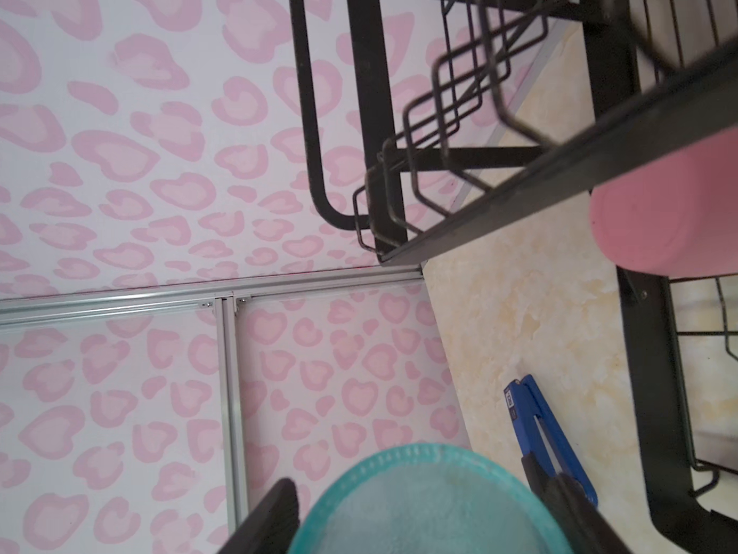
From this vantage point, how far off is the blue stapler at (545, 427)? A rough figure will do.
40 centimeters.
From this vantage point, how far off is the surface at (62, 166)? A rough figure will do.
46 centimeters.
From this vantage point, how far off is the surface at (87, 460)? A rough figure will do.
60 centimeters.
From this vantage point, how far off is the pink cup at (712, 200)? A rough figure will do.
14 centimeters.
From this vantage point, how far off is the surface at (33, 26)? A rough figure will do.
34 centimeters.
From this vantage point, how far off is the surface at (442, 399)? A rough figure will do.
73 centimeters.
